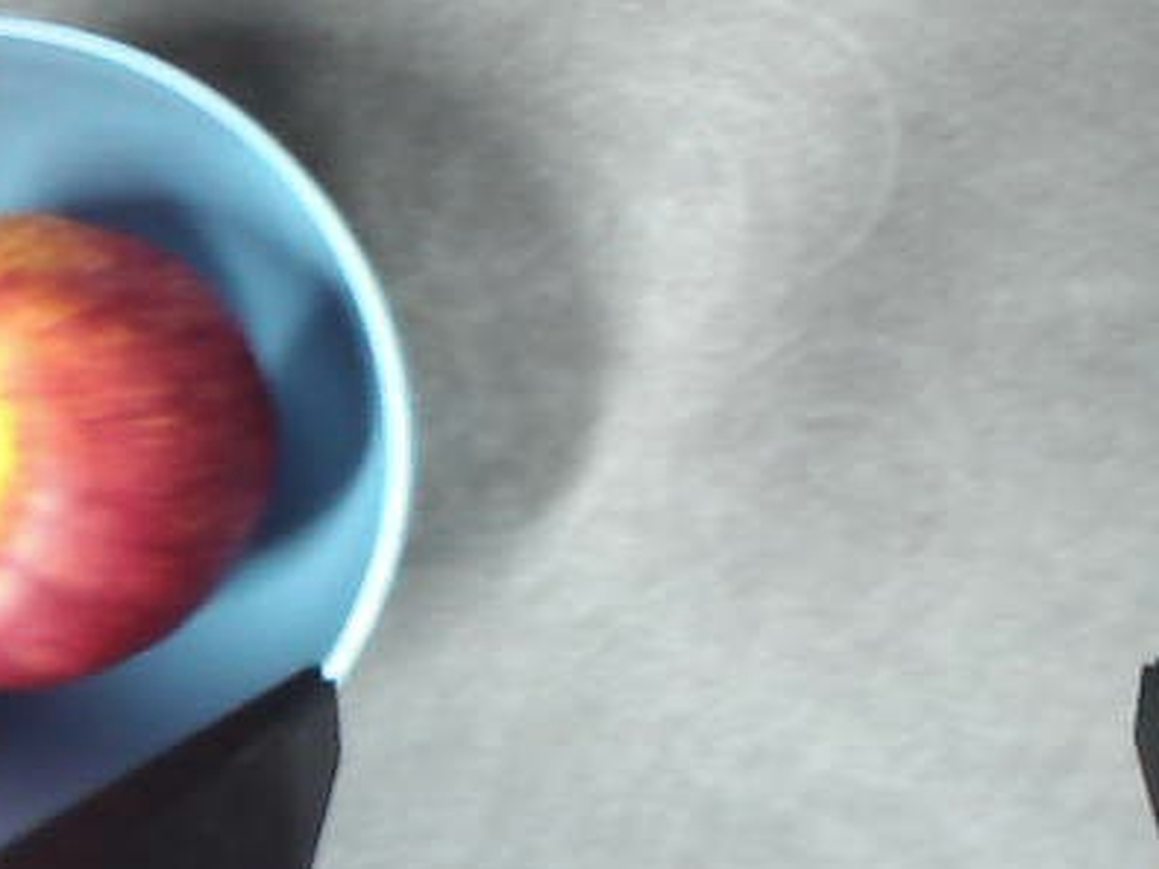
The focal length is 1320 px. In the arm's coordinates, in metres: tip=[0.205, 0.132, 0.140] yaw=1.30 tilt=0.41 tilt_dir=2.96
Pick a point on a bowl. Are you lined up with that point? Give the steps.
Bowl: at (347, 365)
Going straight down, the gripper lands at: (763, 576)
Gap right in the image ≈ -0.073 m
Gap up in the image ≈ 0.037 m
Image right, in the arm's axes = (cos(yaw), sin(yaw)) = (cos(1.30), sin(1.30)) = (0.267, 0.964)
Image up, in the arm's axes = (-sin(yaw), cos(yaw)) = (-0.964, 0.267)
Move = gap right · image right + gap up · image up = -0.073 · (0.267, 0.964) + 0.037 · (-0.964, 0.267) = (-0.055, -0.060) m
New position = tip + move = (0.205, 0.132) + (-0.055, -0.060) = (0.150, 0.072) m
Distance to move = √((-0.055)² + (-0.060)²) = 0.081 m
Lined up (within 0.02 m)? 0.081 ≥ 0.02, so no
